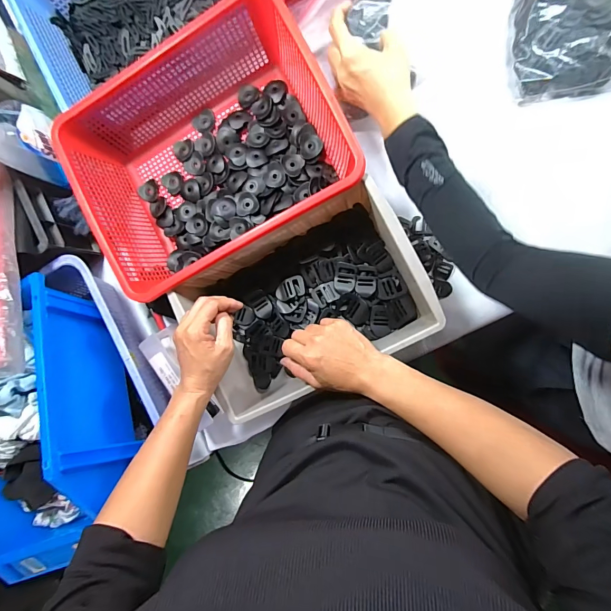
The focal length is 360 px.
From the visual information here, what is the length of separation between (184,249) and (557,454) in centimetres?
51.6

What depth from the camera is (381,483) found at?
30.1 centimetres

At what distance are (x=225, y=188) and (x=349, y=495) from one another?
1.456 ft

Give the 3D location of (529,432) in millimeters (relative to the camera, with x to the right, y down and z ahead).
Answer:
(190, 108, 309)

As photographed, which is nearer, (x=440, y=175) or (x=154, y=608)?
(x=154, y=608)

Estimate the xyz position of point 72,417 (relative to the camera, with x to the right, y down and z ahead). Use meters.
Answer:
(-0.279, 0.134, 0.431)

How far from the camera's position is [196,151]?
55.9cm

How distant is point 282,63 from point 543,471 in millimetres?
572

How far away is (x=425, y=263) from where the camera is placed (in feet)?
1.67

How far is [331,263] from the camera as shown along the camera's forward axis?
50.6 cm

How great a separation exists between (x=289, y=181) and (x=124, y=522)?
0.46 m

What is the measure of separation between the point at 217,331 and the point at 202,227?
0.20m

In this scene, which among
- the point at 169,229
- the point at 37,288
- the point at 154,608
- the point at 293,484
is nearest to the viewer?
the point at 154,608

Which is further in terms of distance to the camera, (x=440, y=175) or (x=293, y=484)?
(x=440, y=175)

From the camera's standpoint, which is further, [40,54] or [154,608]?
[40,54]

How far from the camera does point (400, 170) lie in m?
0.41

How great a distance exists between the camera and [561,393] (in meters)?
0.55

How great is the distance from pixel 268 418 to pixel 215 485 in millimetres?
260

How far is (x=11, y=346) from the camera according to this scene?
0.41m

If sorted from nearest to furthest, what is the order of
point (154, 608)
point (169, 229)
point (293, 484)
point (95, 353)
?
1. point (154, 608)
2. point (293, 484)
3. point (95, 353)
4. point (169, 229)

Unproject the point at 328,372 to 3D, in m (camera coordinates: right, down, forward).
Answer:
(0.025, 0.072, 0.391)

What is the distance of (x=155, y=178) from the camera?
0.58 m

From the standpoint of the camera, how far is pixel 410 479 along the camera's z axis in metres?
0.30
